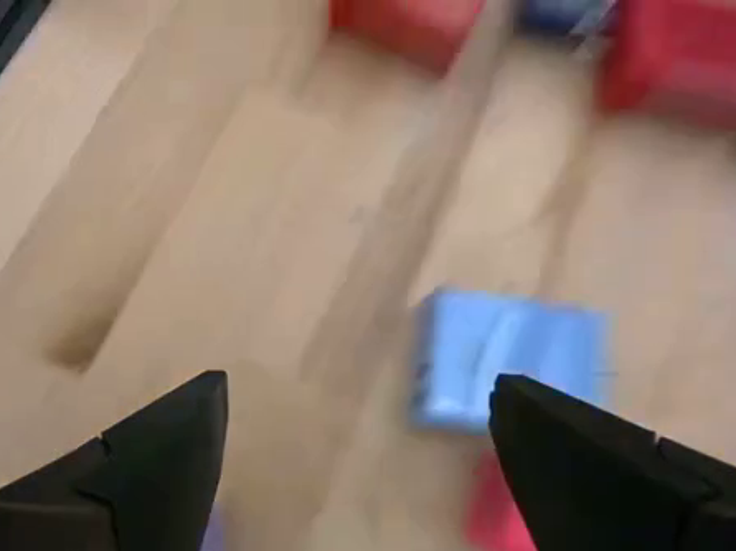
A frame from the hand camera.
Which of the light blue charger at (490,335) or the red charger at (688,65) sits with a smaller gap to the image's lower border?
the light blue charger

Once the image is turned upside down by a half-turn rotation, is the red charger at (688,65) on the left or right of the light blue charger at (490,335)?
left

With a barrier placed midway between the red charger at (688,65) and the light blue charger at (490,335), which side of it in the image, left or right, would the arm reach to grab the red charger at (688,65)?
right

